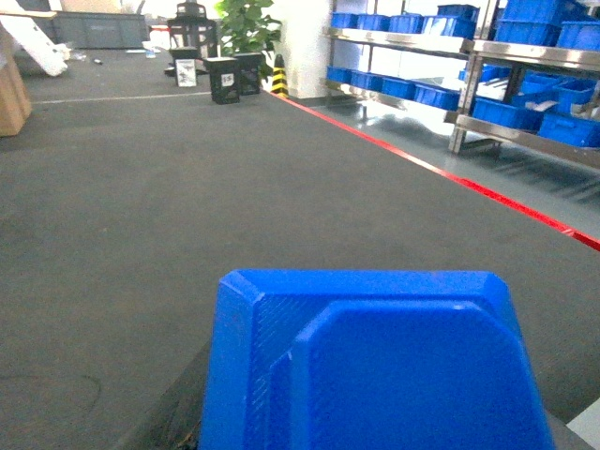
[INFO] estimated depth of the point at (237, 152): 84.3 centimeters
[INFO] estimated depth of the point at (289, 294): 7.1 centimeters
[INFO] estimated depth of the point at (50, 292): 41.8 centimeters
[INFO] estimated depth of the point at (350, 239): 53.7 centimeters
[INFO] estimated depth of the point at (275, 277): 7.8 centimeters
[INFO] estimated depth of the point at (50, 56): 149.9 centimeters
